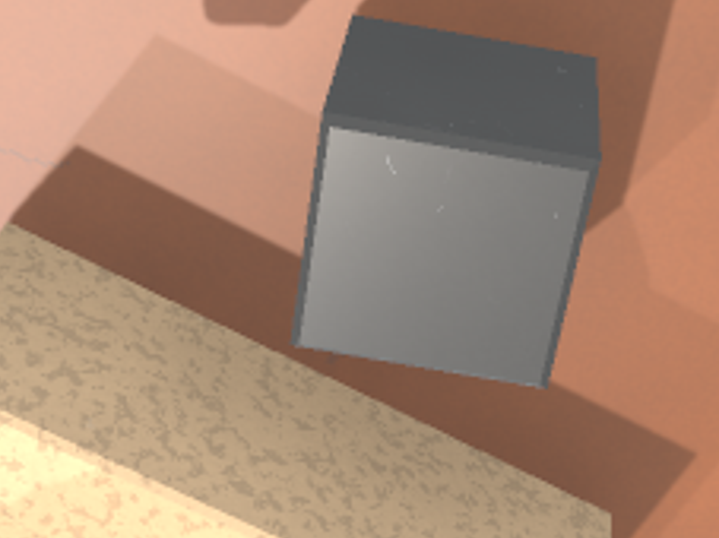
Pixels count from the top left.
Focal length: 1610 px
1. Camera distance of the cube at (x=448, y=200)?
About 5.8 in.
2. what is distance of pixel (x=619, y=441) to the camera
About 7.5 in.
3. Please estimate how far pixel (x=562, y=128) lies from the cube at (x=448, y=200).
About 0.5 in.
